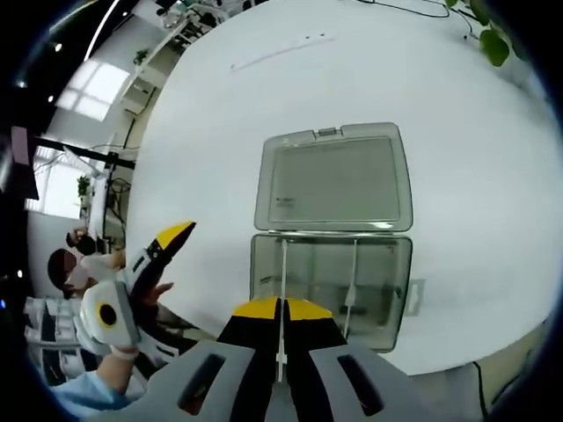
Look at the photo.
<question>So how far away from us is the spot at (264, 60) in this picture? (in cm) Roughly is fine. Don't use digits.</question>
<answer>thirty centimetres</answer>
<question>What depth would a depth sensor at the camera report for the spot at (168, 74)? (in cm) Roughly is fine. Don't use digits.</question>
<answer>two hundred sixteen centimetres</answer>
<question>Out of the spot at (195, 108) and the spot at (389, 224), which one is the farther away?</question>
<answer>the spot at (195, 108)</answer>
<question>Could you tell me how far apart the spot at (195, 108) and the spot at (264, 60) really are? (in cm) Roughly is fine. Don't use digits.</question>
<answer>twenty-one centimetres</answer>
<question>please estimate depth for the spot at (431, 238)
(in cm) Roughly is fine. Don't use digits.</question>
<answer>fifteen centimetres</answer>
